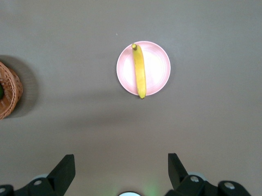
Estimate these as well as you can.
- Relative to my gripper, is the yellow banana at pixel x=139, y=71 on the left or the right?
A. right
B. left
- A
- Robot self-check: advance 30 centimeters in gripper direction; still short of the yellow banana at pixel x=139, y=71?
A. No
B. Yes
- B
